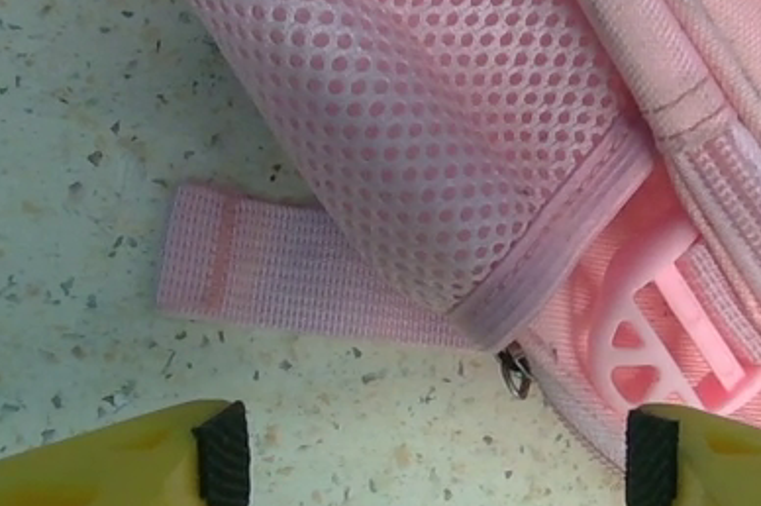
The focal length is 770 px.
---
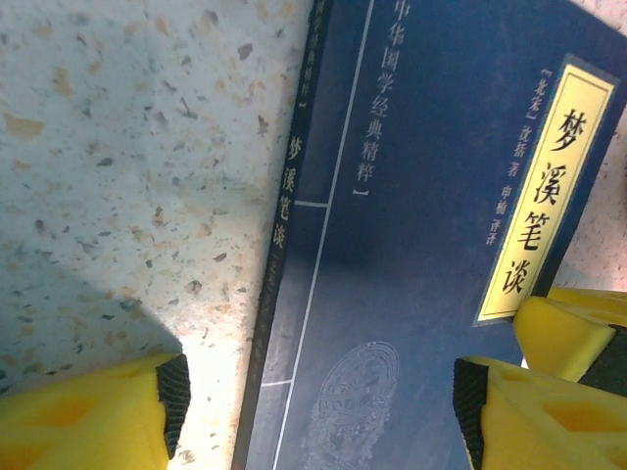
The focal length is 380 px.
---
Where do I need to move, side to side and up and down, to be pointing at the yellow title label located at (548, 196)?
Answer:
Right 0.083 meters / up 0.023 meters
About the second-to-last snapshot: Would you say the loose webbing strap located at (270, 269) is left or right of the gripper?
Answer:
Left
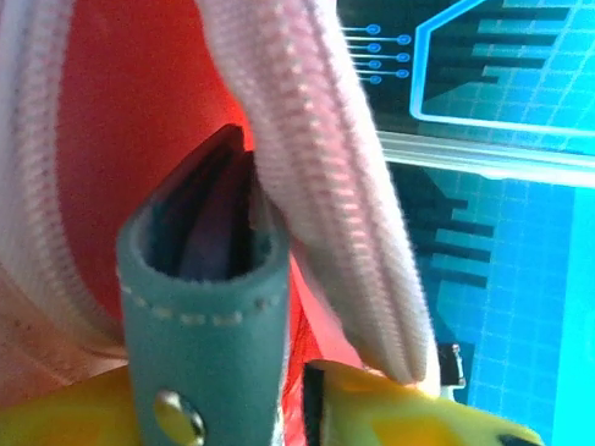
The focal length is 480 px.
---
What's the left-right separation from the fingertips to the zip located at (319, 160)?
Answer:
Right 0.010 meters
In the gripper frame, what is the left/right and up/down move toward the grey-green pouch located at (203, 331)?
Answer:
Left 0.004 meters / up 0.039 meters
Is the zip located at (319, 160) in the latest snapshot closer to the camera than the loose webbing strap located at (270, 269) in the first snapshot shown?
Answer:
Yes
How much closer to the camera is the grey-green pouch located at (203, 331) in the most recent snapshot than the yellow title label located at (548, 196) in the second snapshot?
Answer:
0.088 meters
